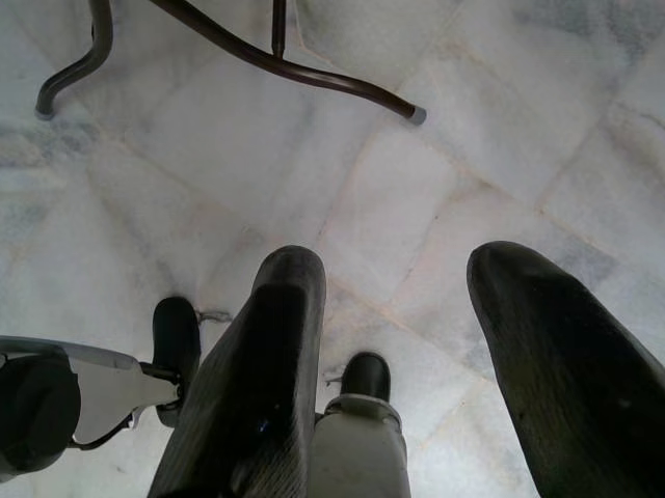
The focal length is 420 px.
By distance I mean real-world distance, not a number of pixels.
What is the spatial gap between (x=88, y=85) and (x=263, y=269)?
79.1 cm

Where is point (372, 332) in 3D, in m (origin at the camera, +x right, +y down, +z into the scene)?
(0.059, 0.131, 0.638)

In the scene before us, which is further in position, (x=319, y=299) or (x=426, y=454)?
(x=426, y=454)

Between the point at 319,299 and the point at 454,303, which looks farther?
the point at 454,303

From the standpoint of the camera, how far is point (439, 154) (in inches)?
25.66

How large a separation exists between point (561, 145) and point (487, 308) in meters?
0.655

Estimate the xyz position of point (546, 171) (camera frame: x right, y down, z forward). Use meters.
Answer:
(0.324, -0.114, 0.638)

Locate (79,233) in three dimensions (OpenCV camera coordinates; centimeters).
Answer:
(-42.3, -2.1, 69.5)

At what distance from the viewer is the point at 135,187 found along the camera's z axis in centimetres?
69.1

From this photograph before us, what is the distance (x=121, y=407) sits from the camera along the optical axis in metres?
0.429

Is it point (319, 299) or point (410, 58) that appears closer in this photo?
point (319, 299)

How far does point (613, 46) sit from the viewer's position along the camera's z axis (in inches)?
25.44

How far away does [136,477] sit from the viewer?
655 mm

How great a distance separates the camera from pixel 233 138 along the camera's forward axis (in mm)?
681

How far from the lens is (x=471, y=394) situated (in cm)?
61.9

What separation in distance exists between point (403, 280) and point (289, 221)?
0.200m

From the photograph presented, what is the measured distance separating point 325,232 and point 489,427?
377 mm

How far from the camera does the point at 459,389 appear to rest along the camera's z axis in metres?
0.620

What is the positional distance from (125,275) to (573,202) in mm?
712

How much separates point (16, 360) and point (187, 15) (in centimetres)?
37.9

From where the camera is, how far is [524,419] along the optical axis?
74mm
